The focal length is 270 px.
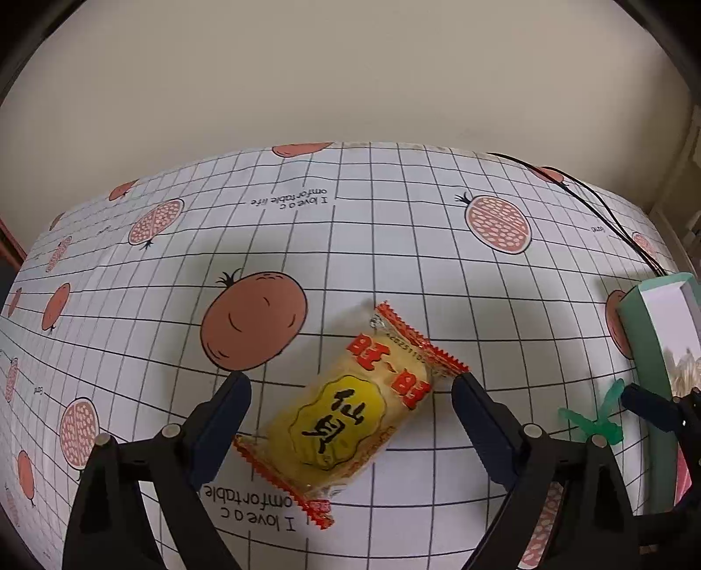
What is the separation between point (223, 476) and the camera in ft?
0.332

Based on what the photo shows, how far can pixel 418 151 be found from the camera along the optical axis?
9.25 inches

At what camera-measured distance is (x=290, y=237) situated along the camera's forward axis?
0.178 metres

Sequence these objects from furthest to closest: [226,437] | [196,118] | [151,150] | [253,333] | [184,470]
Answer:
[151,150], [196,118], [253,333], [226,437], [184,470]

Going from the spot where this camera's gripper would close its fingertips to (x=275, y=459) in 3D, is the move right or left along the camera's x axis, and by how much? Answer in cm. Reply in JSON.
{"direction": "left", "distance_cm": 2.8}

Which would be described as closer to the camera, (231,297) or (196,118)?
(231,297)

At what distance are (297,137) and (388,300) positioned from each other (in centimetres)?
24.9

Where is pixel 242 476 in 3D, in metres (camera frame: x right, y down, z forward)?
(-0.051, 0.083, 0.102)

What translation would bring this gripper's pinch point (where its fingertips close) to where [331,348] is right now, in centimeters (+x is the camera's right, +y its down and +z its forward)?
(-0.9, -1.1, 0.5)

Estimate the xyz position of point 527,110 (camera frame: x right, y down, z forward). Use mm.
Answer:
(213, -229, 207)

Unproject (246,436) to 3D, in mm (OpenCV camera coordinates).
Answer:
(-50, 65, 113)

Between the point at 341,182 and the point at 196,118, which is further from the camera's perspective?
the point at 196,118

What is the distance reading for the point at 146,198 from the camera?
235 millimetres

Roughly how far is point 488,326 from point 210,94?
36.6 cm

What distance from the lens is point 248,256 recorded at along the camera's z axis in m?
0.171

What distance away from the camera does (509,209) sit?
0.623 feet

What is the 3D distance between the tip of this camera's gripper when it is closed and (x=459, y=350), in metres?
0.059

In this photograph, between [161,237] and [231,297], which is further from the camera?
[161,237]

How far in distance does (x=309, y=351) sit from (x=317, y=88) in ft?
0.897

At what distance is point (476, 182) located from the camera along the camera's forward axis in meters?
0.209

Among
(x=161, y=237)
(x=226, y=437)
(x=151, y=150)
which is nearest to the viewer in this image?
(x=226, y=437)

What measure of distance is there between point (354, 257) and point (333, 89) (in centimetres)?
21.3

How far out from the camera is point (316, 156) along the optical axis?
0.764 feet

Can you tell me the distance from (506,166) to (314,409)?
29.1cm

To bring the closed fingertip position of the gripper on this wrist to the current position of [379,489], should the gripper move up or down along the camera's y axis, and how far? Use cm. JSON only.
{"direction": "down", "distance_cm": 4.9}

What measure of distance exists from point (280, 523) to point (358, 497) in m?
0.040

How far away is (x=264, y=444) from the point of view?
0.091m
